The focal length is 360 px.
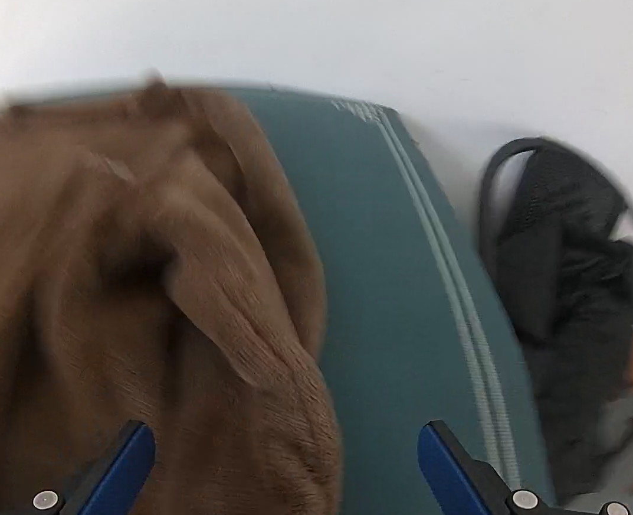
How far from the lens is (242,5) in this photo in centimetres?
46.5

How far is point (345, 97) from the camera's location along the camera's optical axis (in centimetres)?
57.3

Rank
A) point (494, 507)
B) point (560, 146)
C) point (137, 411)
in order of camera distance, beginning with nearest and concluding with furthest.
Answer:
point (494, 507) < point (137, 411) < point (560, 146)

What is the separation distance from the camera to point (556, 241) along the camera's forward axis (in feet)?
1.834

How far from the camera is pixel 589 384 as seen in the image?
0.451 metres

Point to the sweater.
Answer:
(43, 292)

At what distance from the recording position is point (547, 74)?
493 mm

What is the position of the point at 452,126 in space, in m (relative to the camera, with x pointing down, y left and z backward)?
(-0.239, -0.243, -0.593)

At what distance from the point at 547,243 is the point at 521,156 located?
0.529ft

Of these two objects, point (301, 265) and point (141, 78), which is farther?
point (141, 78)

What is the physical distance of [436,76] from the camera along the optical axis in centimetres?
53.5

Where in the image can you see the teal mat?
(397, 292)

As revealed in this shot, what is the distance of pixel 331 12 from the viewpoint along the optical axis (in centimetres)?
47.4

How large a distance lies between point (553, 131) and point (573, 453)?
22.59 inches

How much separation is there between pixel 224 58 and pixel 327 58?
16.5 centimetres

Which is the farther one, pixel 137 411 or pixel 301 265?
pixel 301 265

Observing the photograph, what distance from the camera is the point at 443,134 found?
605 millimetres

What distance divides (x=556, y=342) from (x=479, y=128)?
0.387 meters

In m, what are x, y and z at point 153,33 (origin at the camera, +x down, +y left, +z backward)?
(-0.387, 0.253, -0.482)
